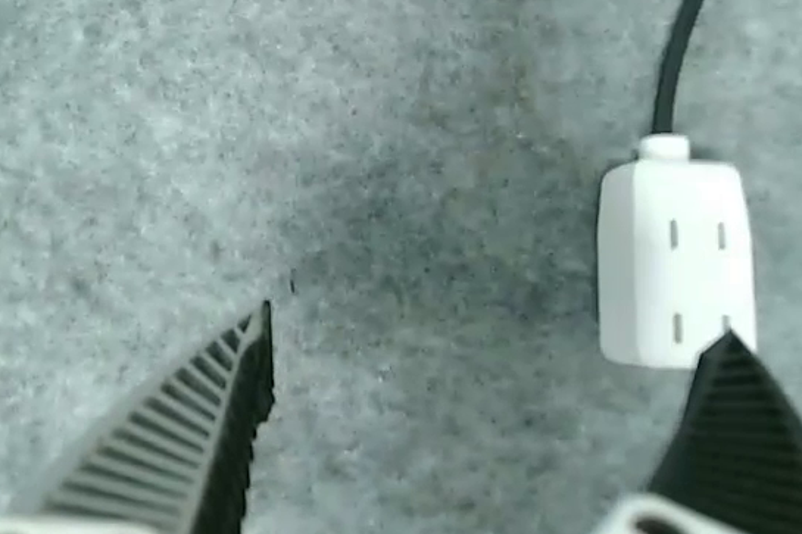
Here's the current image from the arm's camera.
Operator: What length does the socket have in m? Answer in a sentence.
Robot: The actual length of the socket is close to 0.058 meters.
